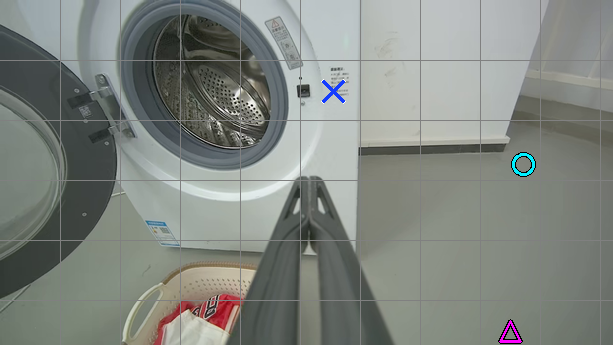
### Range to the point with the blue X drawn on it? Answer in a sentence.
In camera coordinates, the point with the blue X drawn on it has a depth of 40.2 cm.

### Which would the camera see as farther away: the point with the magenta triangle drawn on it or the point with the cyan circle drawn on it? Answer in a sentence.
Of the point with the magenta triangle drawn on it and the point with the cyan circle drawn on it, the more distant from the viewpoint is the point with the cyan circle drawn on it.

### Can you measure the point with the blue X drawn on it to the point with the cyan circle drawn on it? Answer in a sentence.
Straight-line distance, the point with the blue X drawn on it to the point with the cyan circle drawn on it: 100.2 cm.

